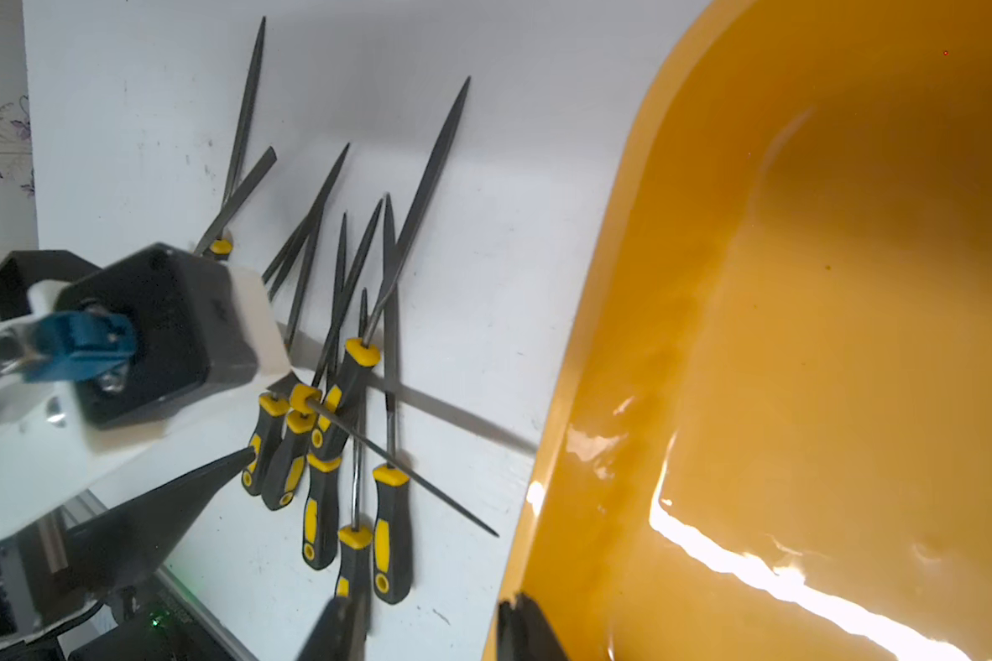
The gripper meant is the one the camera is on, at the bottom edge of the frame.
**Question:** is the black-and-yellow handle @ (395, 549) more right than the gripper fingers
[A] No
[B] Yes
**Answer:** [A] No

**Question:** The black-and-yellow handle @ (395, 549): how far in front of the fingers, along the direction the hand points?
[A] 18.7 centimeters
[B] 5.6 centimeters
[C] 8.3 centimeters
[D] 12.5 centimeters
**Answer:** [D] 12.5 centimeters

**Question:** Along the approach vector, what's the offset from the TCP to the shallow yellow plastic tray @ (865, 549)?
[A] 5.0 centimeters
[B] 8.3 centimeters
**Answer:** [A] 5.0 centimeters

**Question:** Could you work out how far sideways the hand has to go to line up with the shallow yellow plastic tray?
[A] left: 12.2 centimeters
[B] right: 12.2 centimeters
**Answer:** [B] right: 12.2 centimeters

